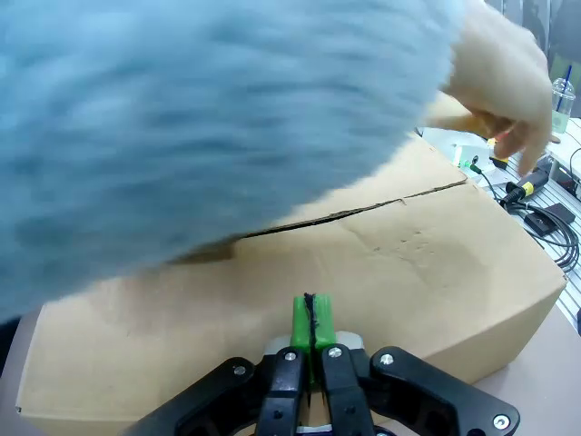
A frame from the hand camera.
nearest to cam (the surface at <330, 252>|the surface at <360, 403>) - the surface at <360, 403>
the surface at <367, 242> range from camera - 0.208 meters
closest to lens, the surface at <147, 359> or the surface at <436, 406> - the surface at <436, 406>
farther from lens, the surface at <208, 259> or the surface at <493, 332> - the surface at <208, 259>
direct distance the surface at <330, 252>–the surface at <493, 332> - 0.111 meters
